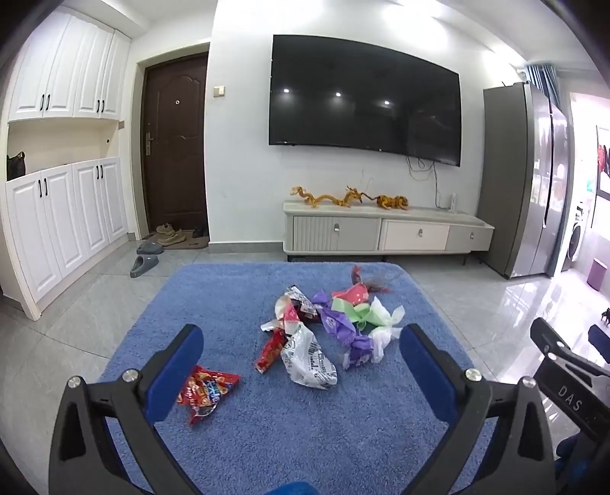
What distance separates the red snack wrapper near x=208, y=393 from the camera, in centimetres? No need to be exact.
23 cm.
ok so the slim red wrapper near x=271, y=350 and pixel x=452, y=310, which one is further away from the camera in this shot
Pixel x=452, y=310.
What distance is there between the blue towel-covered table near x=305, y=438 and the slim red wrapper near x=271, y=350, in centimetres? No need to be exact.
13 cm.
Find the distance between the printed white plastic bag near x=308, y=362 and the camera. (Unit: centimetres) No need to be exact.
27 cm.
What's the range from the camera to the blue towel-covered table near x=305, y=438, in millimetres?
200 mm.
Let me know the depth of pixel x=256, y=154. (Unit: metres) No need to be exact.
1.51 m.
